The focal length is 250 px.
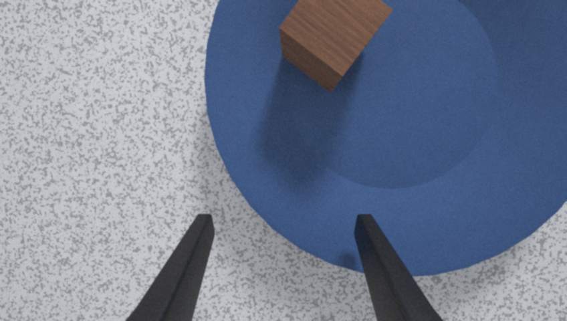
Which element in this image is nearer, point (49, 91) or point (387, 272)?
point (387, 272)

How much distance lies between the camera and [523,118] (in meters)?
0.143

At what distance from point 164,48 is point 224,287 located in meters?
0.156

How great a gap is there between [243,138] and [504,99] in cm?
15.2

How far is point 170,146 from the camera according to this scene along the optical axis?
16.0 centimetres

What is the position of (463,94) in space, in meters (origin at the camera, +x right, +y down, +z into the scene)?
(0.105, -0.039, 0.148)

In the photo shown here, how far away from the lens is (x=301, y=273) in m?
0.162

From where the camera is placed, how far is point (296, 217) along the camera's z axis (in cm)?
14.2

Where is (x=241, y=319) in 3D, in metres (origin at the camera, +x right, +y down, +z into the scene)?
(-0.028, 0.103, 0.165)

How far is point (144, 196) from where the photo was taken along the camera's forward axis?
0.533 feet

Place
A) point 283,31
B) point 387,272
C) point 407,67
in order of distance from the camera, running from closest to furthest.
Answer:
point 387,272, point 283,31, point 407,67

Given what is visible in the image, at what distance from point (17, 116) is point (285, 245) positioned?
191mm

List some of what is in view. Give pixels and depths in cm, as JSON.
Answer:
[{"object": "block", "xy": [329, 35], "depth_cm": 11.2}, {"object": "plate", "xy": [399, 129], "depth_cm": 15.0}]

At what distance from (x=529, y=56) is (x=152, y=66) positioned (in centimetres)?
21.9

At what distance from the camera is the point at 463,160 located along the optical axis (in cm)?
15.0

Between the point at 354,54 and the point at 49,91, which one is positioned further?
the point at 49,91

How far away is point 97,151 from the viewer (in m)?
0.162

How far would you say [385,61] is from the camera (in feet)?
0.488
